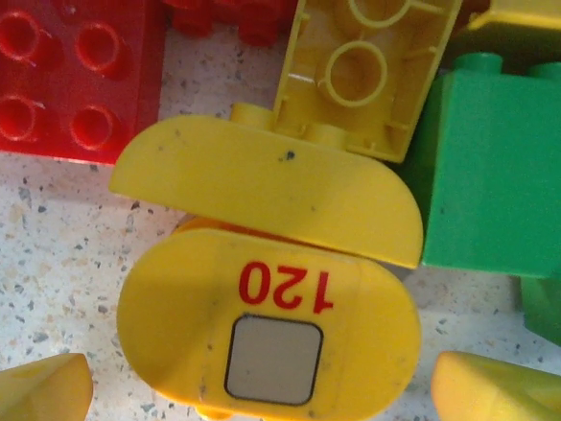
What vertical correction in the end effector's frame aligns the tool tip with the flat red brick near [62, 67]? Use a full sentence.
For the arm to point straight at the flat red brick near [62, 67], its up/down shift in the tool frame is 6.9 centimeters up.
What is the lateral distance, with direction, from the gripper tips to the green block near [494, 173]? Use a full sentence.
The arm's lateral step to align the jaws with the green block near [494, 173] is 4.5 centimeters right.
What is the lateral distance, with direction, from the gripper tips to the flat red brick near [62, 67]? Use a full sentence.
The arm's lateral step to align the jaws with the flat red brick near [62, 67] is 4.2 centimeters left.
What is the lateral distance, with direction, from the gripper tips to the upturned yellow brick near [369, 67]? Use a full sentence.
The arm's lateral step to align the jaws with the upturned yellow brick near [369, 67] is 2.3 centimeters right.
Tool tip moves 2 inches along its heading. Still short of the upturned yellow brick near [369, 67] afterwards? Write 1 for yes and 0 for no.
0
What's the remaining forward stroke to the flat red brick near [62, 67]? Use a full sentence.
The along-axis distance from the fingertips to the flat red brick near [62, 67] works out to 1.7 centimeters.
